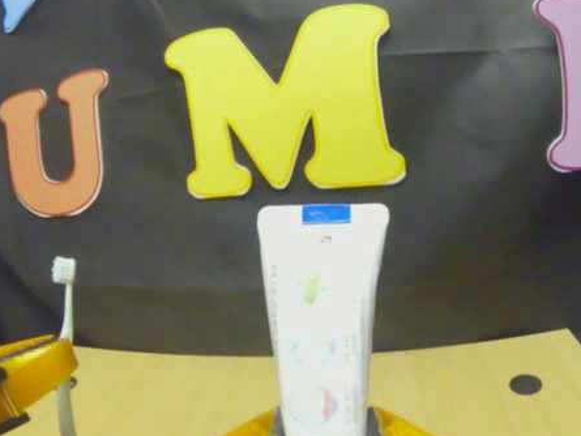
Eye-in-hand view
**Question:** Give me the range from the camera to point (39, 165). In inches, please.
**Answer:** 30.5 inches.

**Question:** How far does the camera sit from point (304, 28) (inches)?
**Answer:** 23.3 inches.

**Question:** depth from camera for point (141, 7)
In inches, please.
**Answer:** 25.8 inches.

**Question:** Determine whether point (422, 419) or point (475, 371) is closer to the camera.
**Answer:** Point (422, 419).

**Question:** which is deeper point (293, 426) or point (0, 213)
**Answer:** Point (0, 213).

